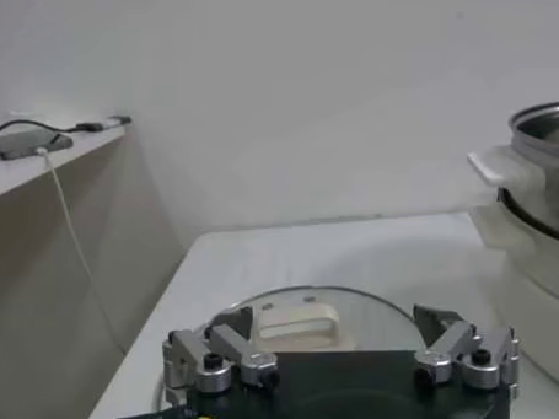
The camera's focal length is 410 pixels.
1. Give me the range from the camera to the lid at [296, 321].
~0.398 metres
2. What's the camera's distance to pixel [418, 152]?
~0.684 metres
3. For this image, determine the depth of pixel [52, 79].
~0.716 metres
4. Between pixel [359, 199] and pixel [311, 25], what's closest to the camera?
pixel [311, 25]
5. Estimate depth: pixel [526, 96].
~0.627 metres
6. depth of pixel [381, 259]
~0.598 metres
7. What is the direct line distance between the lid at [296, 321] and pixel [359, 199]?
~0.377 metres
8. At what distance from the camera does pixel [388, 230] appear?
~0.679 metres
